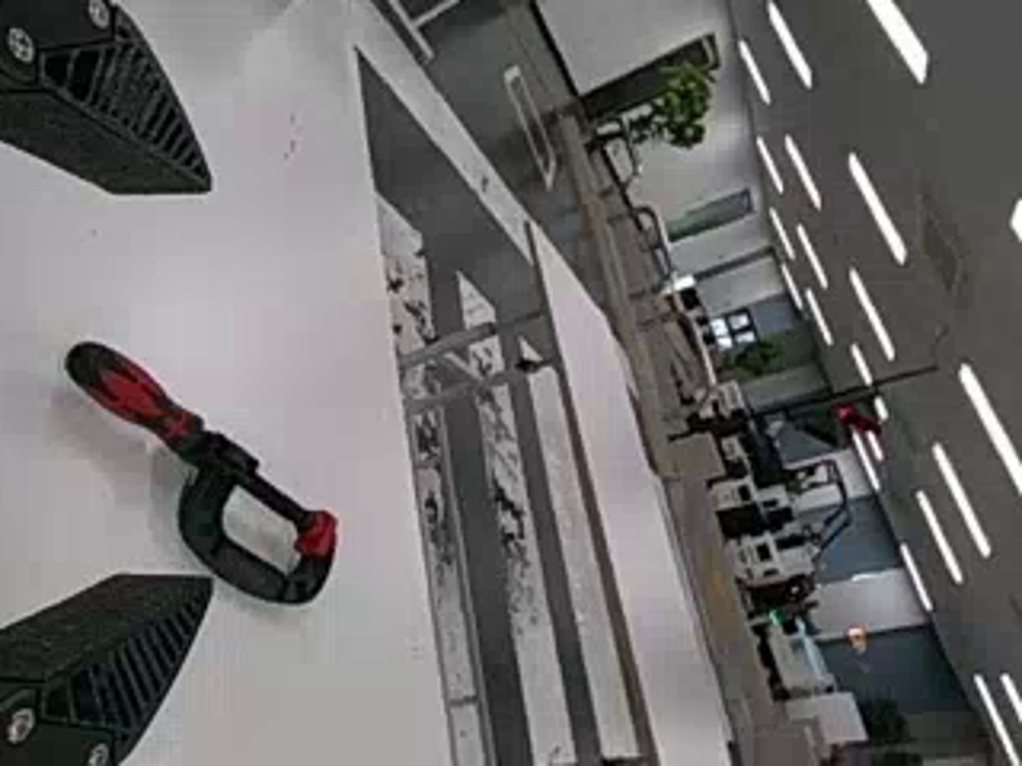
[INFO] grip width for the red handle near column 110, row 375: 2.4 cm.
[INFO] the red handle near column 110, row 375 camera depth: 32.6 cm.
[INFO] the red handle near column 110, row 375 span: 7.0 cm.
